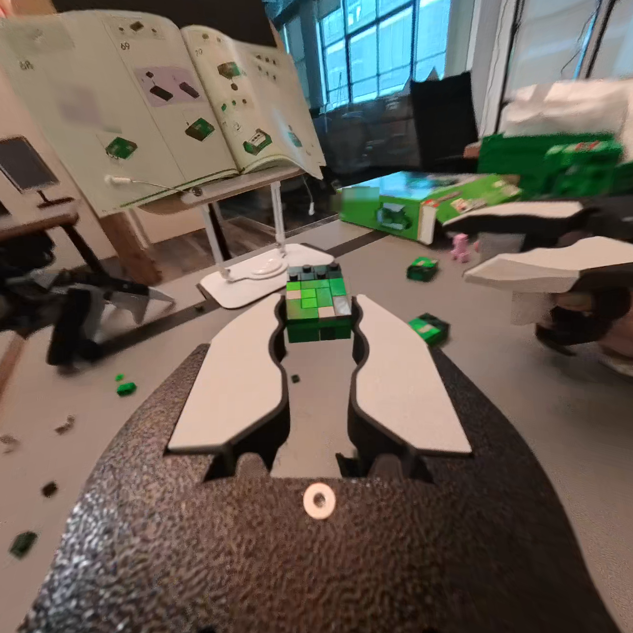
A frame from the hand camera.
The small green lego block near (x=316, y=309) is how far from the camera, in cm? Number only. 13.0
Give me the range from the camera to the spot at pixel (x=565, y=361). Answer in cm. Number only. 24.8
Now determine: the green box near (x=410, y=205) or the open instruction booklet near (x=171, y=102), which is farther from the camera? green box
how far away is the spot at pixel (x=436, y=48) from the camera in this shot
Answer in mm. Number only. 3672
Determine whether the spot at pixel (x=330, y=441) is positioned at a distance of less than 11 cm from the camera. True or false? false
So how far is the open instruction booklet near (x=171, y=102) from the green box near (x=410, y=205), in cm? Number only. 39.3
